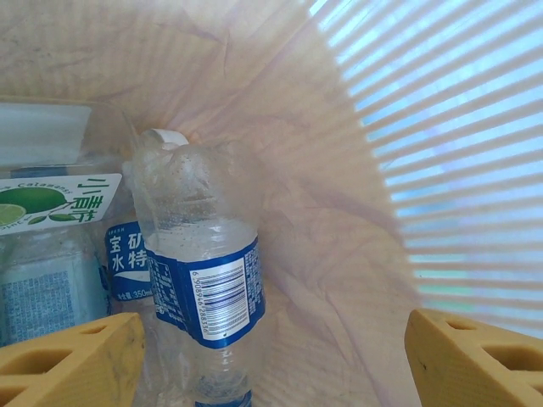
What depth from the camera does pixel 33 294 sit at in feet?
0.62

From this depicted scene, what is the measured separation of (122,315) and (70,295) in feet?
0.44

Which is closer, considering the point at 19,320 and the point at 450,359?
the point at 450,359

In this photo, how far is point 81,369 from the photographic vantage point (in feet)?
0.22

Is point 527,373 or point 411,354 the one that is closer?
point 527,373

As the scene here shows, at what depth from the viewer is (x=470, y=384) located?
0.07 metres

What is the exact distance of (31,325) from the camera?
0.19 m

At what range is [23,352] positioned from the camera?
70 millimetres

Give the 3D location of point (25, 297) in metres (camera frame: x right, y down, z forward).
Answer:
(-0.138, 0.053, 0.188)

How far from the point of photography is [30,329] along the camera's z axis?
0.19m

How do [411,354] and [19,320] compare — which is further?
[19,320]

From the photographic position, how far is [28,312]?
0.19m

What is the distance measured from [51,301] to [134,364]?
0.447 feet

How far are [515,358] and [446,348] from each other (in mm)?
14

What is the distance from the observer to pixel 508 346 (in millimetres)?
70

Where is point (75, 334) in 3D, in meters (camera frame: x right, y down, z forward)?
(-0.045, 0.031, 0.077)
